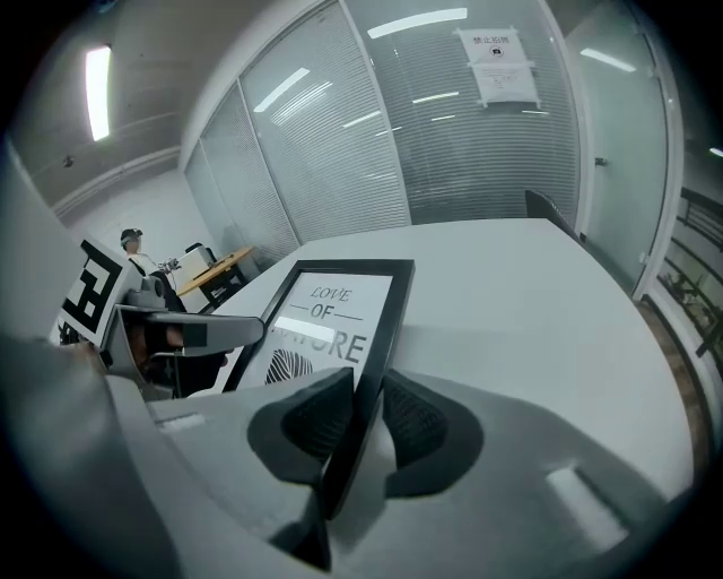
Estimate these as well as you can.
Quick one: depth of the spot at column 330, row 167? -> 42.5 in
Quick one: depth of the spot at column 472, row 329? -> 7.6 in
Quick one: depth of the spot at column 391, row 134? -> 31.8 in
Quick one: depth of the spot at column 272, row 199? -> 57.3 in
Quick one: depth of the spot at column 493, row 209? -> 33.2 in
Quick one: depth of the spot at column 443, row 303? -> 9.7 in
